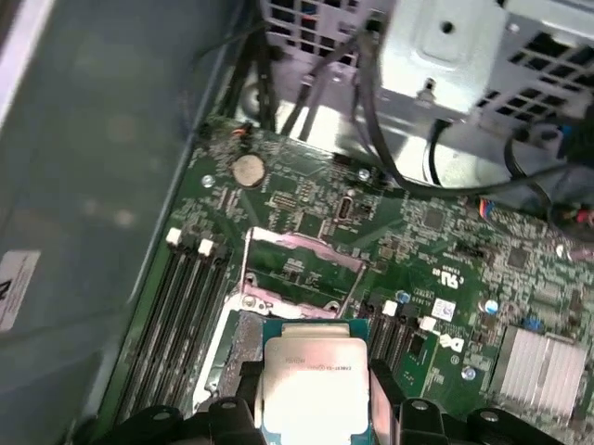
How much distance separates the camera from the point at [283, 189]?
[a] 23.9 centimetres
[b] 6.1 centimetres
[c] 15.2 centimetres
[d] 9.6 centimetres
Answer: a
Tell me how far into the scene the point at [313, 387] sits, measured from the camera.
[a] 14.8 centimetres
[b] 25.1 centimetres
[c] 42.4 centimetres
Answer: a
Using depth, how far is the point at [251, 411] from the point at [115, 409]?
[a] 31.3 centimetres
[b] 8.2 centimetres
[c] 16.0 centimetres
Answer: c
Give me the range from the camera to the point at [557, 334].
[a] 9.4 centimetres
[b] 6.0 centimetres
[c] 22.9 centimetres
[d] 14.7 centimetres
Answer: c
